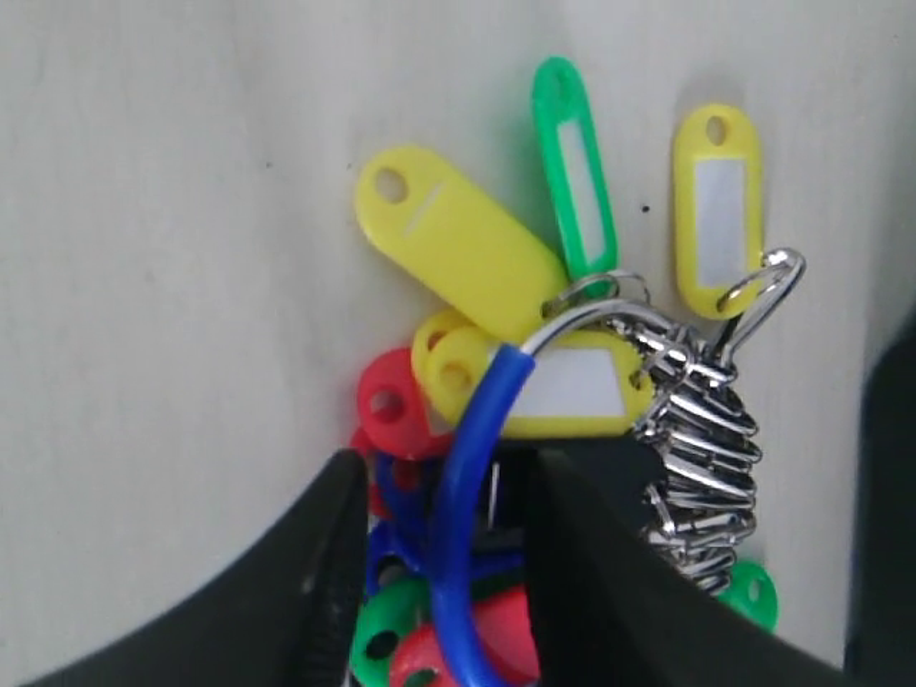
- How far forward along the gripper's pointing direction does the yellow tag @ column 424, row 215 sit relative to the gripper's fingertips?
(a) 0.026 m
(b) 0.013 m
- (a) 0.026 m
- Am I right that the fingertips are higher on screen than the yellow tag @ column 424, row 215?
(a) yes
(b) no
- (b) no
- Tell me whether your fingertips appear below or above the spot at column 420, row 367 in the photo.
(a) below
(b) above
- (a) below
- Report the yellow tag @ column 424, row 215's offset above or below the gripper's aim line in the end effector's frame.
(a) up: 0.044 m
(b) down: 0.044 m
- (a) up: 0.044 m
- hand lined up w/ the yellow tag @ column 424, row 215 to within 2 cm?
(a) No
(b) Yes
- (a) No
